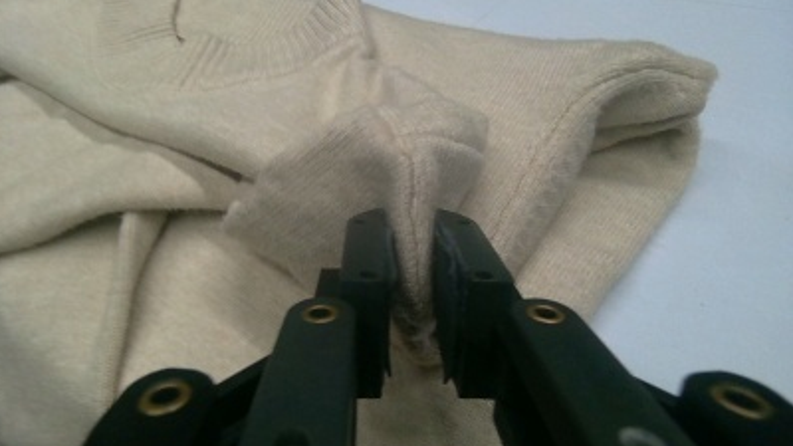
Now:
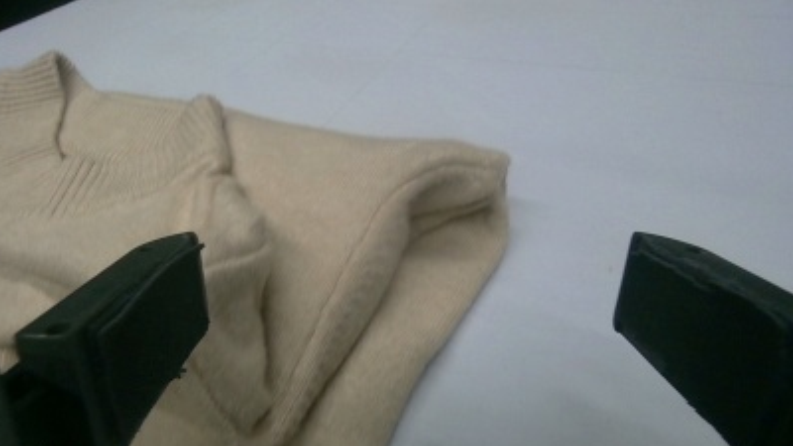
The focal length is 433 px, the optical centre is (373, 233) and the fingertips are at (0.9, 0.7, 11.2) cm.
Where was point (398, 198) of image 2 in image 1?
[594, 98]
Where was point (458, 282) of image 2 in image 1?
[641, 207]
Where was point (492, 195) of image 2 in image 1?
[693, 112]
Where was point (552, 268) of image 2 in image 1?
[747, 208]
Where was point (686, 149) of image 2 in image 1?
out of view
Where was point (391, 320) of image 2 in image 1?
[566, 236]
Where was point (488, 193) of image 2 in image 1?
[691, 108]
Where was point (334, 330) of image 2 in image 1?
[516, 235]
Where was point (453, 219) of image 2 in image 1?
[623, 141]
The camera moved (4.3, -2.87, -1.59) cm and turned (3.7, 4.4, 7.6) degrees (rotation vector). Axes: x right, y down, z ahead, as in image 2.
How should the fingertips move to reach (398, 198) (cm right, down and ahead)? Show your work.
Match in image 1: (594, 98)
Lens distortion: small
Corrected for the turn = (594, 98) rotated by (-3.7, -4.4, -7.6) degrees = (533, 108)
Disparity in x = 533 - 398 = 135 px
Pixels from centre = 533 - 373 = 160 px
Depth = (focal length * move right - pixels from centre * move ahead) / disparity = (433 * 4.3 - 160 * (-1.59)) / 135 = (1861.9 - (-254.4)) / 135 = 2116.3 / 135 = 15.7 cm
Right of the camera = (x - centre x) * depth / focal length = (398 - 373) * 15.7 / 433 = 0.9 cm
Down from the camera = (y - centre y) * depth / focal length = (198 - 233) * 15.7 / 433 = -1.3 cm
From the fingertips = (right, down, depth) - fingertips = (0.9, -1.3, 15.7) - (0.9, 0.7, 11.2) = (0.0, -2.0, 4.5) cm
Between the fingers? no
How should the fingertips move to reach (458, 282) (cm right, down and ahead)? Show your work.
Match in image 1: (641, 207)
Lens distortion: small
Corrected for the turn = (641, 207) rotated by (-3.7, -4.4, -7.6) degrees = (592, 204)
Disparity in x = 592 - 458 = 134 px
Pixels from centre = 592 - 373 = 219 px
Depth = (focal length * move right - pixels from centre * move ahead) / disparity = (433 * 4.3 - 219 * (-1.59)) / 134 = (1861.9 - (-348.21)) / 134 = 2210.11 / 134 = 16.5 cm
Right of the camera = (x - centre x) * depth / focal length = (458 - 373) * 16.5 / 433 = 3.2 cm
Down from the camera = (y - centre y) * depth / focal length = (282 - 233) * 16.5 / 433 = 1.9 cm
From the fingertips = (right, down, depth) - fingertips = (3.2, 1.9, 16.5) - (0.9, 0.7, 11.2) = (2.3, 1.2, 5.3) cm
Between the fingers? no
